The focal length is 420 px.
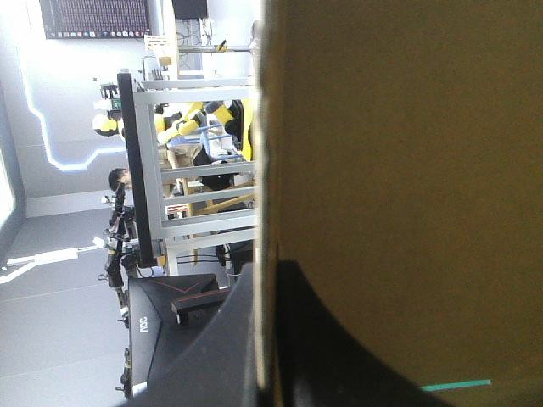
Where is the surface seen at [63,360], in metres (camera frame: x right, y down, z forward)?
(-1.372, 1.196, 2.841)

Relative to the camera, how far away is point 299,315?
8.6 cm

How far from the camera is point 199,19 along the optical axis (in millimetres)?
4077

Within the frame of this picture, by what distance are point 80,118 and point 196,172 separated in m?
2.909

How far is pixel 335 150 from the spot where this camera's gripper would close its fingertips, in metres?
0.062

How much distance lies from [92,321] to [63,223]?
1.770 meters

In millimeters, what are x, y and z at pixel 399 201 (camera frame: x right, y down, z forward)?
(51, 7, 165)

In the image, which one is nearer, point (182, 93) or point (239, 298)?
point (239, 298)

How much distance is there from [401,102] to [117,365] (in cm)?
312.8

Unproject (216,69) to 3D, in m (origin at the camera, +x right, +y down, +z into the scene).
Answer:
(-0.514, -1.142, 4.215)

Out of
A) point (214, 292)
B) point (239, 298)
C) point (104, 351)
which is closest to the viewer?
point (239, 298)

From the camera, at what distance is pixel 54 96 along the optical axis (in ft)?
14.889

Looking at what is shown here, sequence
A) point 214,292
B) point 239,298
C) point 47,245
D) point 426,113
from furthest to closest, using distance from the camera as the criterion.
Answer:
point 47,245 → point 214,292 → point 426,113 → point 239,298

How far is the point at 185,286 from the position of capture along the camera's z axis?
1.618 meters

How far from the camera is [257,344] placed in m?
0.077

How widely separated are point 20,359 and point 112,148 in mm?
2554

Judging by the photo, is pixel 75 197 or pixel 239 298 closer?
pixel 239 298

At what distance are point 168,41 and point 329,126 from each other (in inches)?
141.47

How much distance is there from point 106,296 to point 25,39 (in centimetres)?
280.6

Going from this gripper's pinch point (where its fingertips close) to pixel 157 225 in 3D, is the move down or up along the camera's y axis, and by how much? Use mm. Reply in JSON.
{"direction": "down", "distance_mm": 138}

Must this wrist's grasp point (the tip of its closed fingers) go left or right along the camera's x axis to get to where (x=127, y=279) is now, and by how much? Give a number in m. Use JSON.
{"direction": "left", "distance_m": 0.560}

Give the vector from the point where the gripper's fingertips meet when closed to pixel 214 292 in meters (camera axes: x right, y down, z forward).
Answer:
(-0.189, 0.354, 1.346)

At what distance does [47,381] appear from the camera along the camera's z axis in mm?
2693

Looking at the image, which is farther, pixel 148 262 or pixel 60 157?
pixel 60 157

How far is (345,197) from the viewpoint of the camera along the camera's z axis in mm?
162

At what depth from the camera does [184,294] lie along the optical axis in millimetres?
1576

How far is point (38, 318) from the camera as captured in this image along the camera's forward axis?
3.195 m
